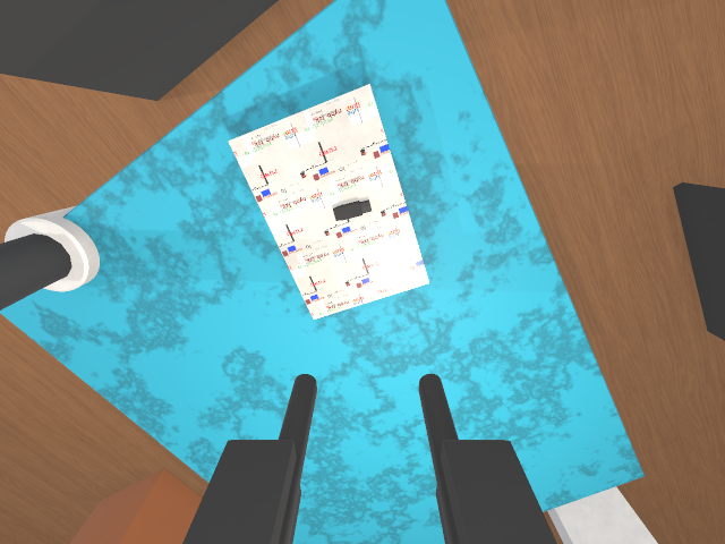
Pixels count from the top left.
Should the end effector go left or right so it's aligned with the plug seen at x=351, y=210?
Left

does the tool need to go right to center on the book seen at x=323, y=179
No

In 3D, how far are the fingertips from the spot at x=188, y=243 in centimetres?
Approximately 33.9 centimetres

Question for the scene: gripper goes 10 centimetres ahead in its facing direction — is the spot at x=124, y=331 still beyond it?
Yes

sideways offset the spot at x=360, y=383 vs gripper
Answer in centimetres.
Left by 0.7 centimetres

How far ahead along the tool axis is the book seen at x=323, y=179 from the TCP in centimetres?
Approximately 23.9 centimetres

